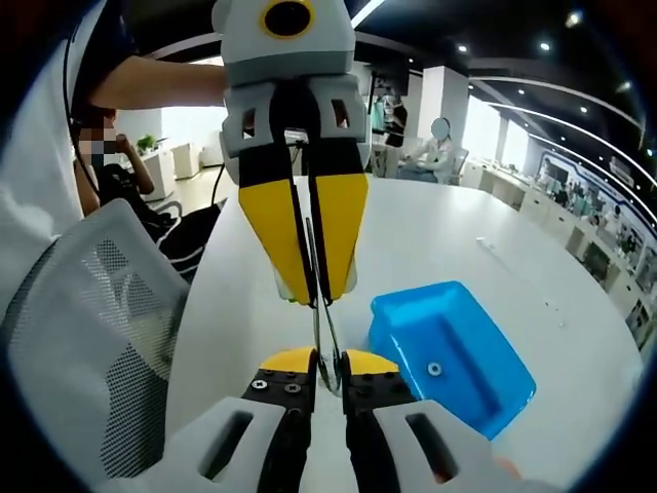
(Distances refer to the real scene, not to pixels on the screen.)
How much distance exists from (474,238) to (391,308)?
1.233 ft

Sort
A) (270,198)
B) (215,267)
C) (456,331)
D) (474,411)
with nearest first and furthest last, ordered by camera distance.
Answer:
(270,198)
(474,411)
(456,331)
(215,267)

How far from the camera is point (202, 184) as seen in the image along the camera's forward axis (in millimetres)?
2893

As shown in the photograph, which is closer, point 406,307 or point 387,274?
point 406,307

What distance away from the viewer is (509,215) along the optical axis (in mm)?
664

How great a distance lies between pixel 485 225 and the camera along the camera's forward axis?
0.516 m

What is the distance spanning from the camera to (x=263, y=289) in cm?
26.6

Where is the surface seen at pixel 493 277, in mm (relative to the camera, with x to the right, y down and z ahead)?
(299, 48, 317)

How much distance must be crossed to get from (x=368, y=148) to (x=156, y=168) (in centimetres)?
338.6

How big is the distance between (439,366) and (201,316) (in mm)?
271

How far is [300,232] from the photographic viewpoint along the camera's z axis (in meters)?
0.078

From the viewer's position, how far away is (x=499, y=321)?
23.1cm

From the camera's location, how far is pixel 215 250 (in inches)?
12.81

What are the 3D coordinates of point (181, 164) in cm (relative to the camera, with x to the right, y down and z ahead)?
(-266.9, -154.8, 299.1)

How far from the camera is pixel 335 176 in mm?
80

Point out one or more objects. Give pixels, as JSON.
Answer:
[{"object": "tweezers", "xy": [320, 309]}]

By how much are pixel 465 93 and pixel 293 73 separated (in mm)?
4744

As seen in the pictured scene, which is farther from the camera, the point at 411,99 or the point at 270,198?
the point at 411,99
